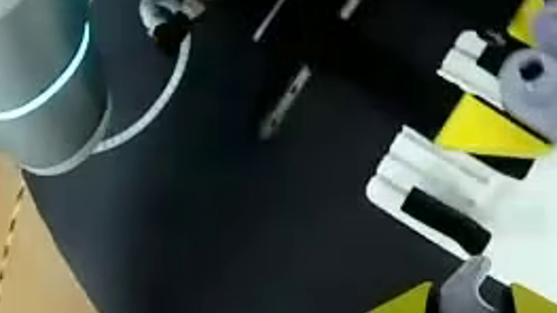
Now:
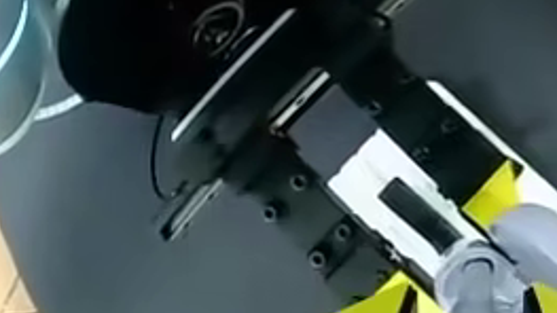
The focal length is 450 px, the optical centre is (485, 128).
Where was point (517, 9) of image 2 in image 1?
out of view
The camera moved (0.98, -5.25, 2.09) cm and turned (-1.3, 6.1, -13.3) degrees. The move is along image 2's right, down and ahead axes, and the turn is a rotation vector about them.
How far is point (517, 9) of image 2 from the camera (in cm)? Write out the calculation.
Match in image 1: out of view, so can't triangulate
Depth ≈ 35.5 cm
